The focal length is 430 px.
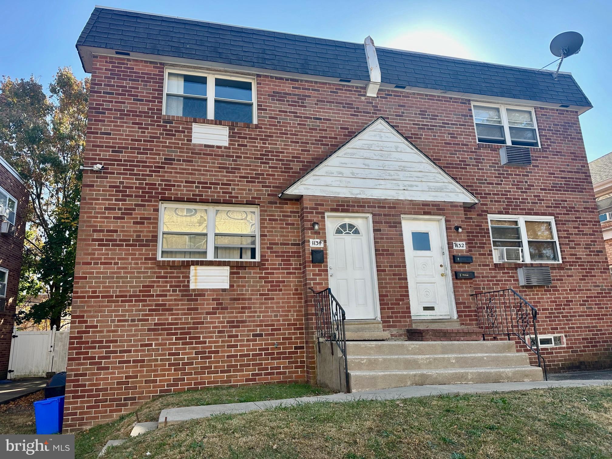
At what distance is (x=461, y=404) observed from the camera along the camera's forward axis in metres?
4.76

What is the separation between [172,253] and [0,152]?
17.3m

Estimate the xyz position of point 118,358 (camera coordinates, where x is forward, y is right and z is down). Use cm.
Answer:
(699, -302, 207)

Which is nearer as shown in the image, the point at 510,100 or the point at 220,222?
the point at 220,222

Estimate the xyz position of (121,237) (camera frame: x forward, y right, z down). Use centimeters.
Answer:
(747, -318, 14)

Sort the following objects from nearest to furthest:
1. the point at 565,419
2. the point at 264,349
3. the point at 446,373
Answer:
1. the point at 565,419
2. the point at 446,373
3. the point at 264,349

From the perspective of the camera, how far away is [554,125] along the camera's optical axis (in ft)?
35.6

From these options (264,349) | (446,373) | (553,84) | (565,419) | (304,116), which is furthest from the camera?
(553,84)

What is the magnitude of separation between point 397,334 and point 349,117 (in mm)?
4673

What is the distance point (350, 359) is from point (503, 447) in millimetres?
2753

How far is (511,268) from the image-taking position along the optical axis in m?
9.45

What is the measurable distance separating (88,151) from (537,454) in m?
7.82

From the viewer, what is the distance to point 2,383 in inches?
554

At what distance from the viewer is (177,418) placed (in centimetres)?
485

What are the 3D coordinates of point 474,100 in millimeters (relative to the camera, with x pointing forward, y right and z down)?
(10508, 4088, -3111)

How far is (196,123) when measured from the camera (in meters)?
8.40

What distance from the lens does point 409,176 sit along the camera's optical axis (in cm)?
893

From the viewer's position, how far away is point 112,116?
803 centimetres

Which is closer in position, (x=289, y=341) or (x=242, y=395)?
(x=242, y=395)

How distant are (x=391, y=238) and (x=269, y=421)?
16.2ft

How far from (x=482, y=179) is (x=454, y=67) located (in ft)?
9.50

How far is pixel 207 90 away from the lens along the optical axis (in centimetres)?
878
